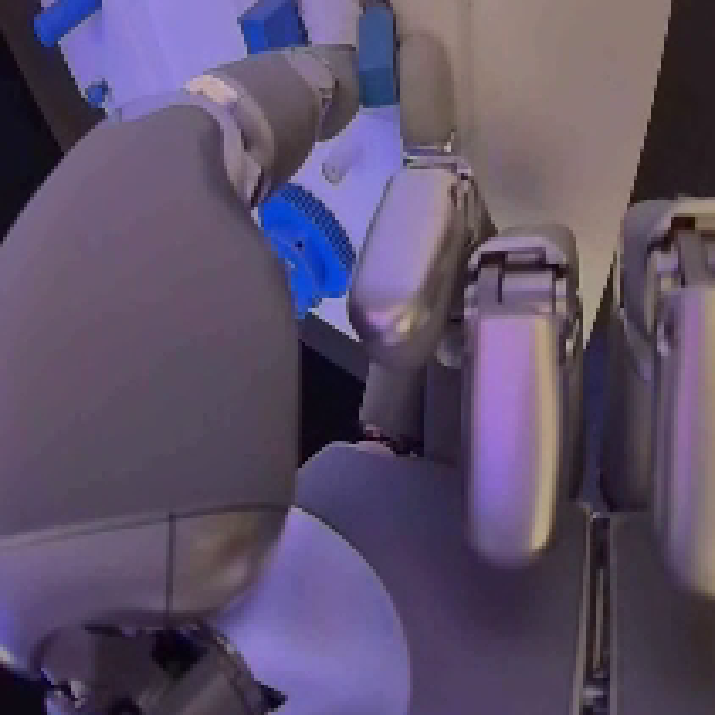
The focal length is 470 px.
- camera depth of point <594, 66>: 9.5 cm
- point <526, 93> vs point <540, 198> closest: point <526, 93>
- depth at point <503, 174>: 13.6 cm
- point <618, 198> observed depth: 11.7 cm
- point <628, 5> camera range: 8.0 cm
